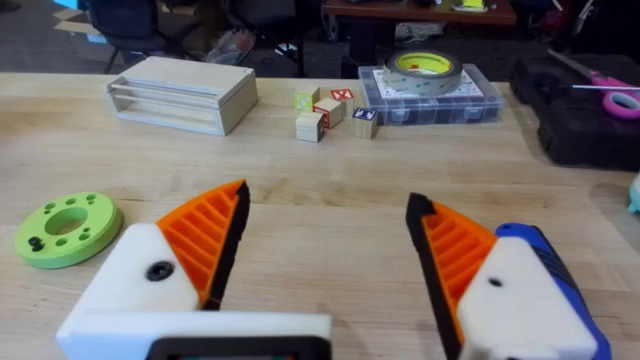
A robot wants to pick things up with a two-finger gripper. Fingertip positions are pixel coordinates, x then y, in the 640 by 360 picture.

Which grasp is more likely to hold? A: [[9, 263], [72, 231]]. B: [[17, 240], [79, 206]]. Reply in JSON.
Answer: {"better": "A", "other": "finger_hits_object"}

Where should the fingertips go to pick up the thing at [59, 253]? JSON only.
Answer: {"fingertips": [[12, 251], [109, 247]]}

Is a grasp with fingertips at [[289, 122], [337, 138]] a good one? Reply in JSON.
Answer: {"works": true}

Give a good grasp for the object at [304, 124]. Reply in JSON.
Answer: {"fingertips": [[292, 128], [328, 135]]}

